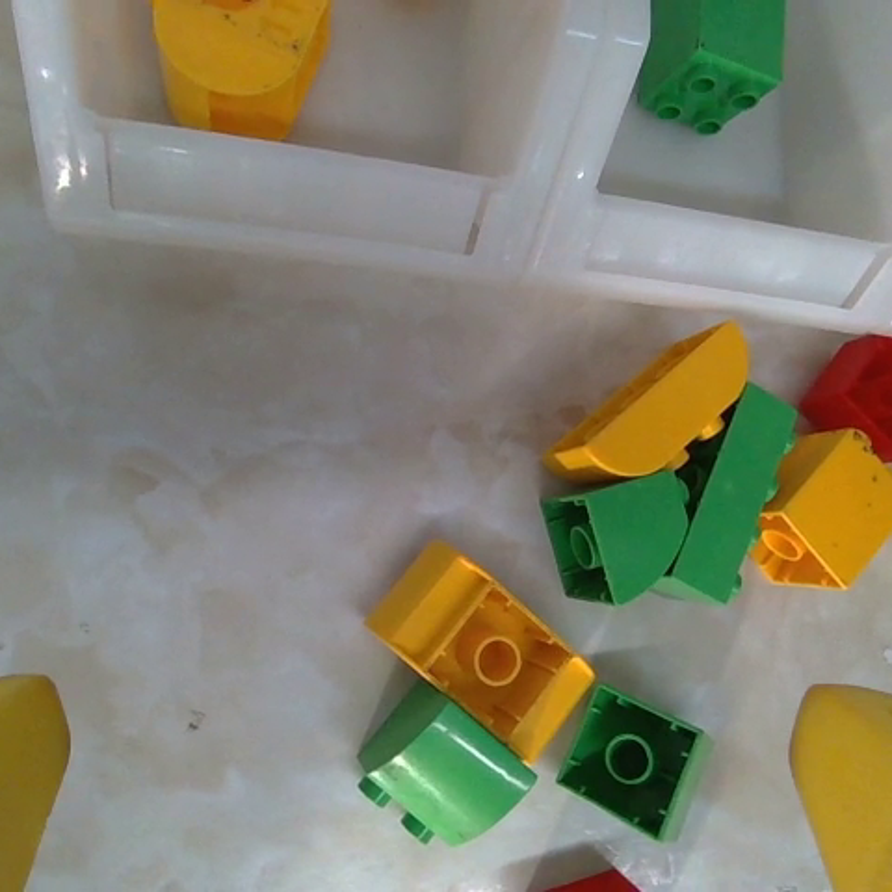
Suppose a caption reads 'the yellow lego at (240, 56) appears on the right side of the green lego at (710, 56)'. Is the caption correct?
A. no B. yes
A
If a crop mistakenly cut the yellow lego at (240, 56) out of the photo, which half was removed, left or right?
A. right B. left
B
